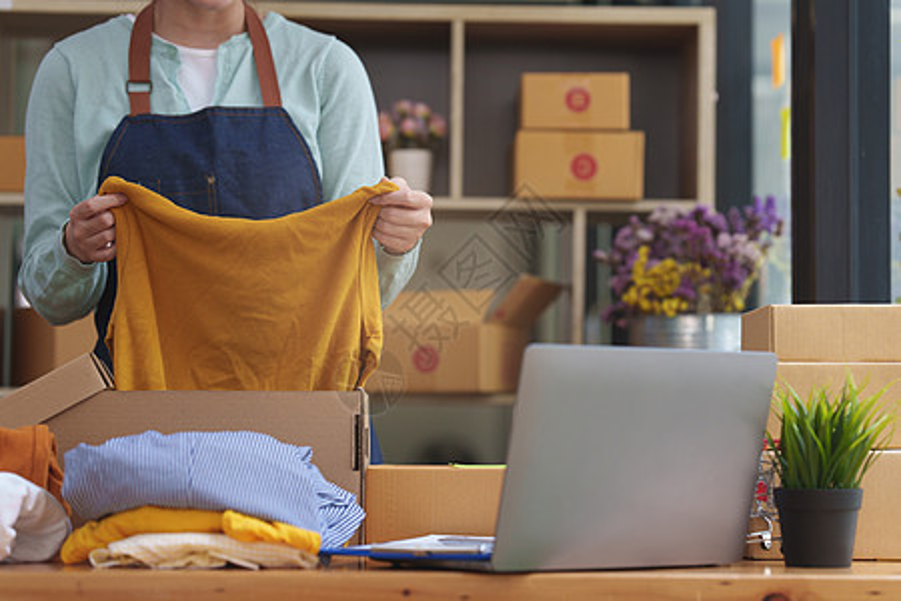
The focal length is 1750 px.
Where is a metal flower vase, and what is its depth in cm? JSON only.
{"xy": [687, 331], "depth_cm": 318.0}
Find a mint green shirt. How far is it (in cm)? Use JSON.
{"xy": [103, 105], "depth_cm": 219.6}
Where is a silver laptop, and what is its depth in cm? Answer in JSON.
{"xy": [621, 461], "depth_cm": 152.7}
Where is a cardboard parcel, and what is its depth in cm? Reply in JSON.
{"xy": [459, 339], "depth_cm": 349.8}
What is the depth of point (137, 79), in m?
2.21
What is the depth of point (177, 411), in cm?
172.3
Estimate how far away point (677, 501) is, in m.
1.56
